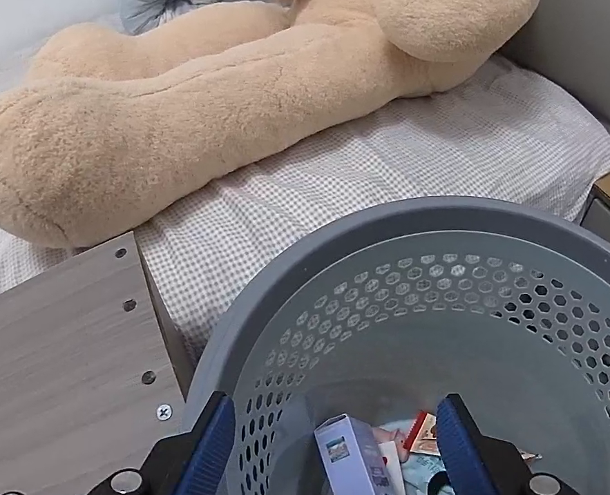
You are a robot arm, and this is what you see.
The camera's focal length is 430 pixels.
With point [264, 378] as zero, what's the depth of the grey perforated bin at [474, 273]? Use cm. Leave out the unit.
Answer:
4.6
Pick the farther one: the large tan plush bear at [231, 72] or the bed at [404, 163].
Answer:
bed
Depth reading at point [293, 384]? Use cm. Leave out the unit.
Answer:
24.7
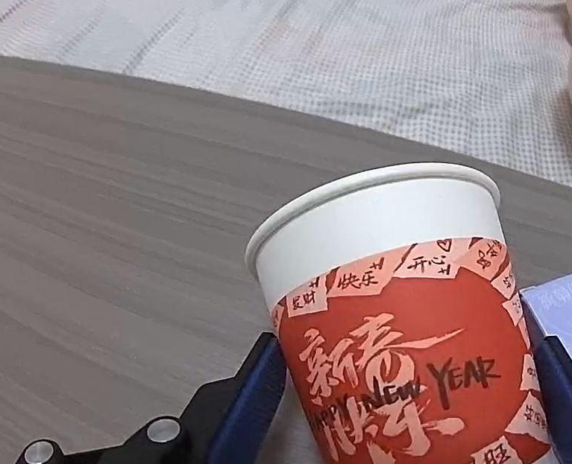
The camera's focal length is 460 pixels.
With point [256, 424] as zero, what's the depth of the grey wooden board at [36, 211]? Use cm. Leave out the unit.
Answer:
10.3
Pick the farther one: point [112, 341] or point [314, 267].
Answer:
point [112, 341]
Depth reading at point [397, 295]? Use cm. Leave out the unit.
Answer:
9.0
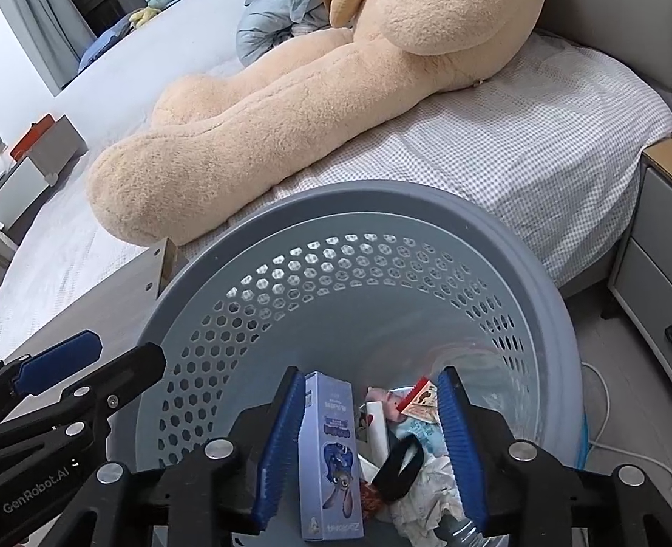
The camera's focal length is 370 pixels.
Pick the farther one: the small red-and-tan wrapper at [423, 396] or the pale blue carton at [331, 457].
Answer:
small red-and-tan wrapper
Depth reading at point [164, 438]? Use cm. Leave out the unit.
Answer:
22.1
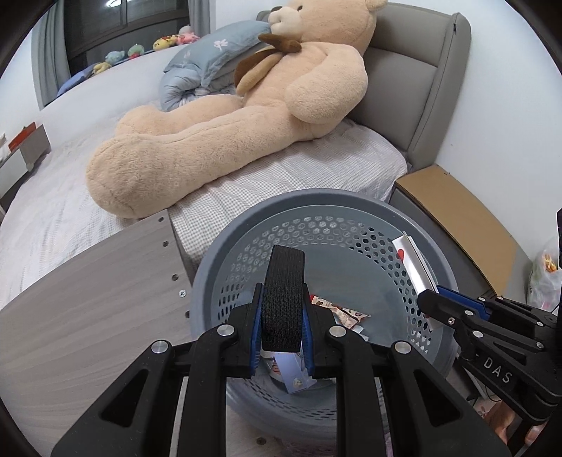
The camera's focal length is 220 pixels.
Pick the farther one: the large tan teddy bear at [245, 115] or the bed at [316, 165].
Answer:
bed
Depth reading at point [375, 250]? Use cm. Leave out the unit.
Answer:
27.9
